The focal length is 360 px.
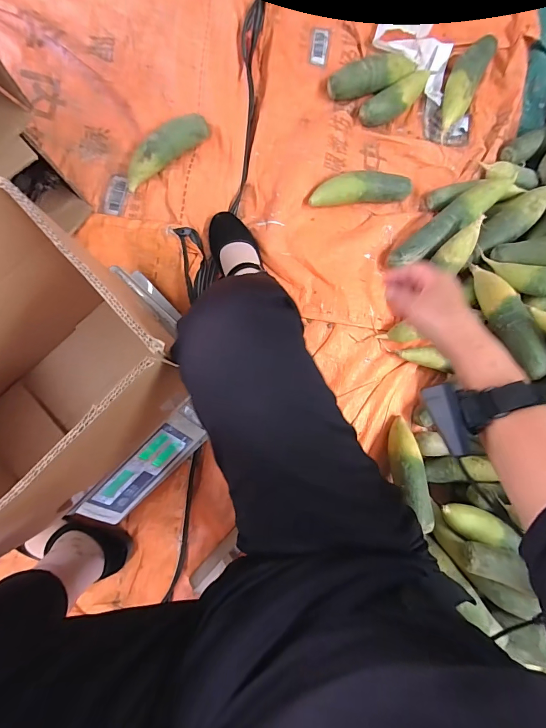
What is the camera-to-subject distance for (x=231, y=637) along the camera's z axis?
0.998ft

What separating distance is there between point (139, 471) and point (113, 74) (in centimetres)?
75.9

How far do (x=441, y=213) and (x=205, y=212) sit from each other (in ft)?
1.565

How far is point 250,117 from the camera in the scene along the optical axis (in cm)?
71.7

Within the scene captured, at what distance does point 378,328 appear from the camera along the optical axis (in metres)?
0.739

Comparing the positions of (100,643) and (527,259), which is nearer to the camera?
(100,643)

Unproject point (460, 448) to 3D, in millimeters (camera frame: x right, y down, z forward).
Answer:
(172, 77, 326)

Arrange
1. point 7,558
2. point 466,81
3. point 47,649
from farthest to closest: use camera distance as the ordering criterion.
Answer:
point 466,81 > point 7,558 > point 47,649

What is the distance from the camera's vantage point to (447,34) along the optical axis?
787 millimetres

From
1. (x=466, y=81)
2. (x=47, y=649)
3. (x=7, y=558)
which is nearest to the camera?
(x=47, y=649)

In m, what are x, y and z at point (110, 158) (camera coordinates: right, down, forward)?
(-0.322, -0.406, 0.703)

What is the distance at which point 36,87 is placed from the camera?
69.3 cm

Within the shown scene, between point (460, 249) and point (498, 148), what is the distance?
30.3cm

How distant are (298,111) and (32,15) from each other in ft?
1.746

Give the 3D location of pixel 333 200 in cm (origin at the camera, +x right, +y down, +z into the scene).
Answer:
(12.0, -32.5, 70.7)

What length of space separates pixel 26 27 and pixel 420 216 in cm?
85.7

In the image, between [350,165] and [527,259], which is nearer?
[527,259]

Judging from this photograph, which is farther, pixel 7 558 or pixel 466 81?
pixel 466 81

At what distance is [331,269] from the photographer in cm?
72.4

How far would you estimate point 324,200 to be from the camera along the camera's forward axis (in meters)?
0.704

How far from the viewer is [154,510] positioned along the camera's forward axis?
66.7 centimetres

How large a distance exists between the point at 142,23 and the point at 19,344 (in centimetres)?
69.4

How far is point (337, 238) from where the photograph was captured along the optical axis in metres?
0.726
